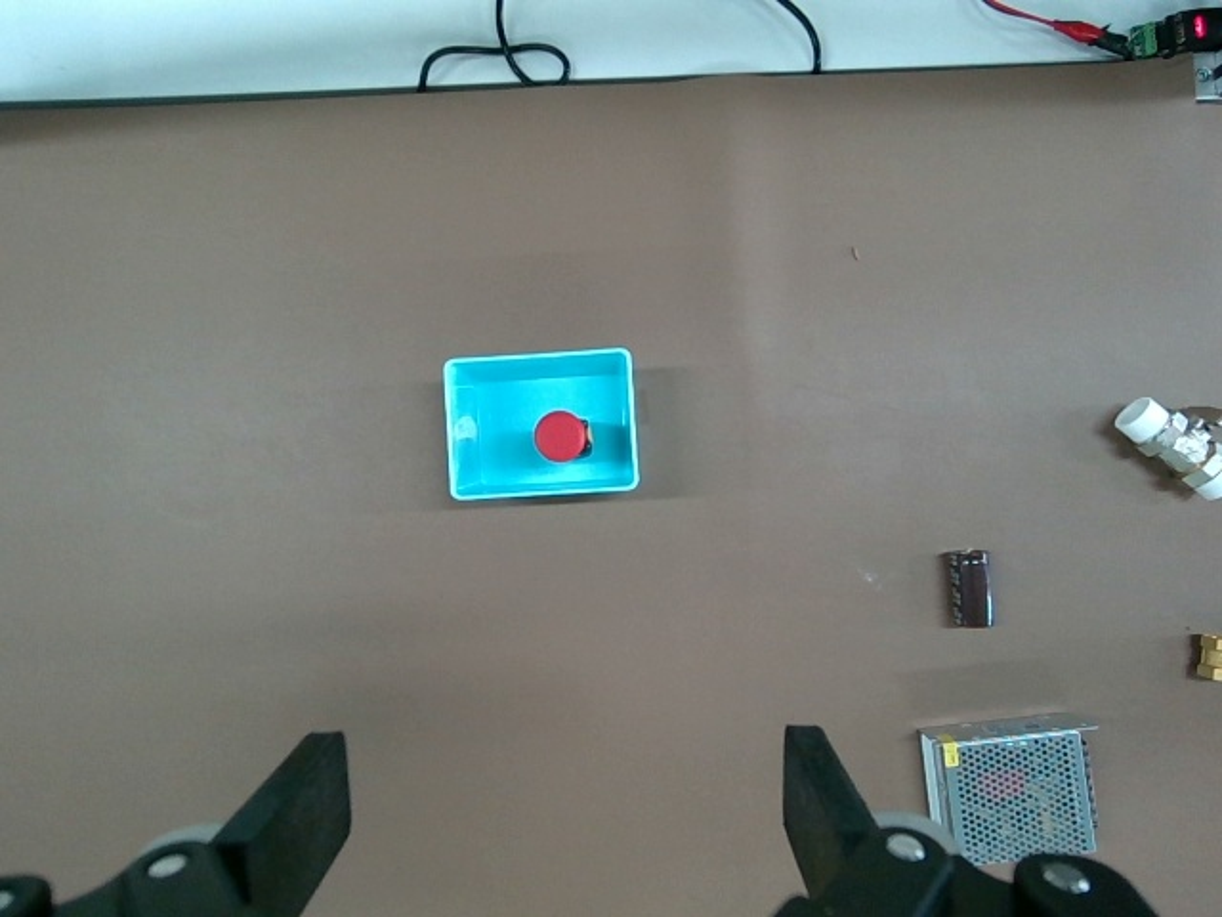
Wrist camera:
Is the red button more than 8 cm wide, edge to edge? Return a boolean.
false
